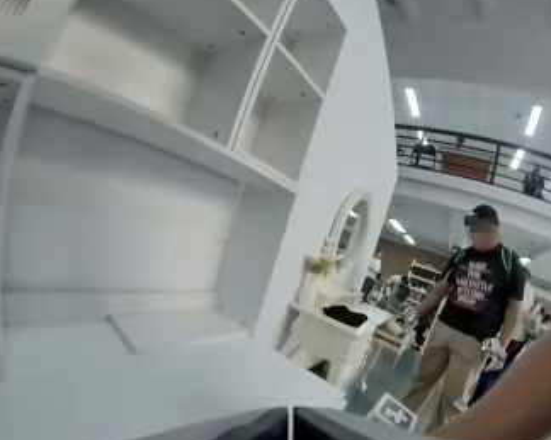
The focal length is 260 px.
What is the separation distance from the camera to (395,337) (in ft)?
4.94

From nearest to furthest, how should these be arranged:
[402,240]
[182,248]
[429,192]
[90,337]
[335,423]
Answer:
[335,423] < [90,337] < [182,248] < [429,192] < [402,240]

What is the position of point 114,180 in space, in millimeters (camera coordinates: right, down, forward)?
(-411, -116, 623)

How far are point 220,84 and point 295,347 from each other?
1.33 metres

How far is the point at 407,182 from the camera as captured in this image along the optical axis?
168.02 inches

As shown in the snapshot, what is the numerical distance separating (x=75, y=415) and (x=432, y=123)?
6.00m

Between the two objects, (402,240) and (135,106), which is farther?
(402,240)

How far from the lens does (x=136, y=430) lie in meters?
0.30

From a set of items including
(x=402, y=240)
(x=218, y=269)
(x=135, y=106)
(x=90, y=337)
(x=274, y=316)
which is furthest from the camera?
(x=402, y=240)

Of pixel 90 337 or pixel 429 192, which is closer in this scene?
pixel 90 337

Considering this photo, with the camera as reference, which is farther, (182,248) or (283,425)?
(182,248)

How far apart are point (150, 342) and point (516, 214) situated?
189.44 inches

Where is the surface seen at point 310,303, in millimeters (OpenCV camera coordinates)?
(202, 476, 1412)

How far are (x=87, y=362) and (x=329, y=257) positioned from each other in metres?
1.36

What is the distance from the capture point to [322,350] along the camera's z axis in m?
1.26

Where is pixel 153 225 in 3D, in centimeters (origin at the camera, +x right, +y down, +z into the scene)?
(-35.5, 0.5, 72.6)

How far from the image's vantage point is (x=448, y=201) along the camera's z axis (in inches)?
149.30

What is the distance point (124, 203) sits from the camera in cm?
65.3

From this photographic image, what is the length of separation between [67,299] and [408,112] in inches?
234.98

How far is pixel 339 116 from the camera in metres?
1.40

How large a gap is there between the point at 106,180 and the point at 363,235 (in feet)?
5.97

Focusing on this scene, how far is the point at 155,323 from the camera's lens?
670mm

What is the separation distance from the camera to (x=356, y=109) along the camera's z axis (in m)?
1.54
